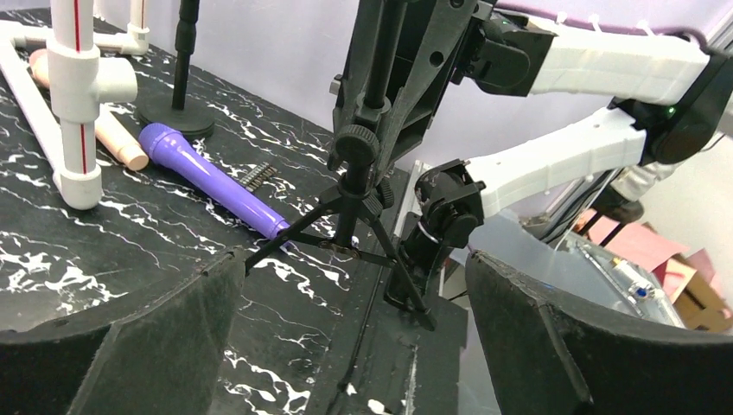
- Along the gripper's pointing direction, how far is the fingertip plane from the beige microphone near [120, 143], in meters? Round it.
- Estimated 0.27 meters.
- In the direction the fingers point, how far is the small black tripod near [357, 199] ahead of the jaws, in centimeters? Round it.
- 8 centimeters more.
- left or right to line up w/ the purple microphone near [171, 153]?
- The purple microphone near [171, 153]? left.
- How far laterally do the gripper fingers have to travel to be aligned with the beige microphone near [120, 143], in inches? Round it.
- Around 11 inches left.
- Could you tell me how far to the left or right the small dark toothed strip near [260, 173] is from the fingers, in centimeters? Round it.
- Should be 14 centimeters left.
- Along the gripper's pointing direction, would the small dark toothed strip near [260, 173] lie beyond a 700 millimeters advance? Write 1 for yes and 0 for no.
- 0
